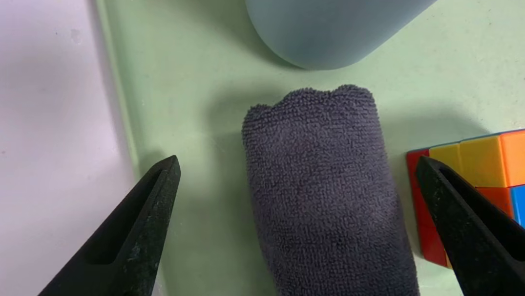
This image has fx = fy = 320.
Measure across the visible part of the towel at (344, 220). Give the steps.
True span ~ 5.3 cm
Edge pixels: (259, 241), (400, 207)
Span in pixels = sqrt((400 - 259)**2 + (241 - 207)**2) = 145 px
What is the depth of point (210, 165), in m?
0.144
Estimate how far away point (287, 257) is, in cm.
10.6
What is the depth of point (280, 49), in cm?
13.2
